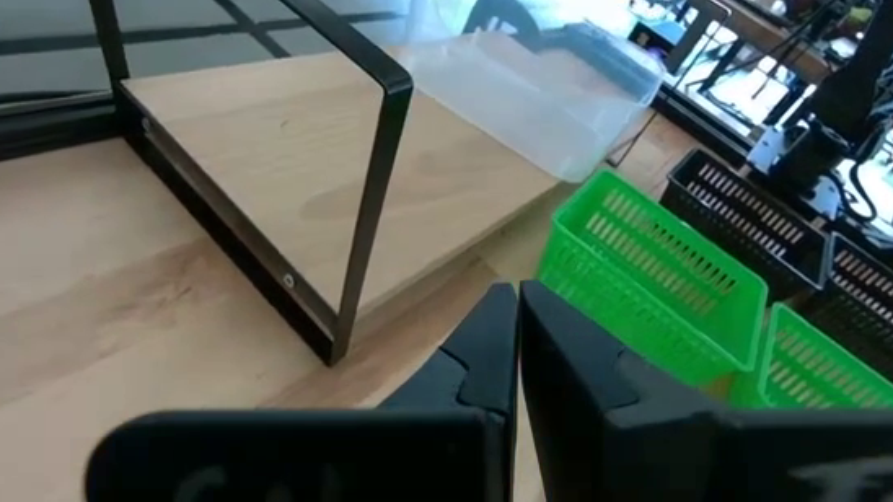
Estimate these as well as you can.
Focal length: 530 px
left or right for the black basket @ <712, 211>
right
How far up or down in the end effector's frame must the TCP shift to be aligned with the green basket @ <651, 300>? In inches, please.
down 4.3 inches
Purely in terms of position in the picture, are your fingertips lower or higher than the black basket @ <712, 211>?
lower
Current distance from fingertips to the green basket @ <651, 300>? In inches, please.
9.7 inches
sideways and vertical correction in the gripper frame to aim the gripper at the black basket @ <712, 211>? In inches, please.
right 8.1 inches, down 3.9 inches
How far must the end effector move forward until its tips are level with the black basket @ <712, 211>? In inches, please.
13.3 inches
